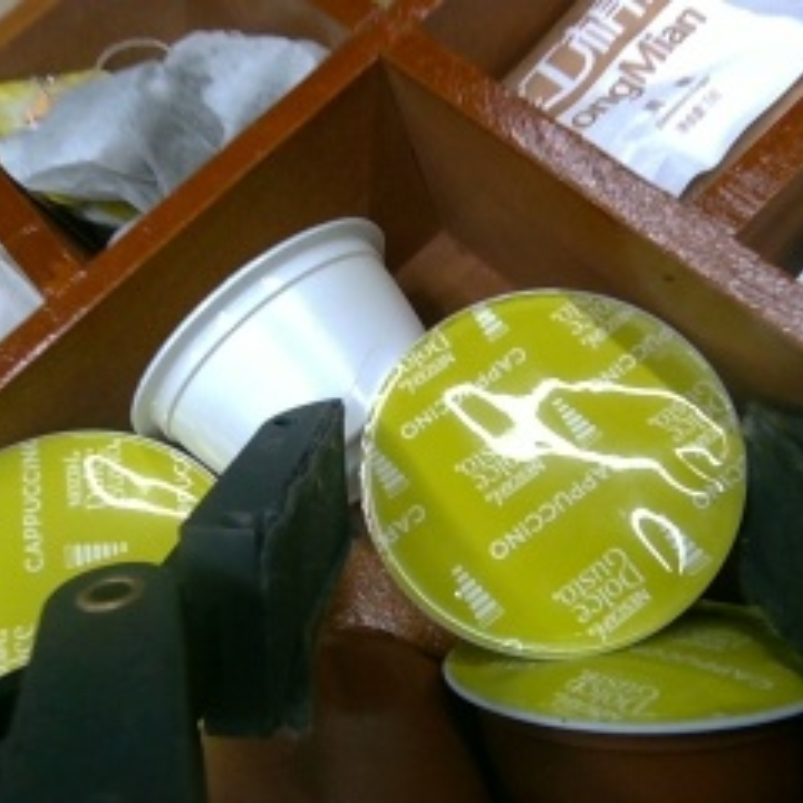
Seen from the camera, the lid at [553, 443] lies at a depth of 101 mm.
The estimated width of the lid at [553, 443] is 47 mm.
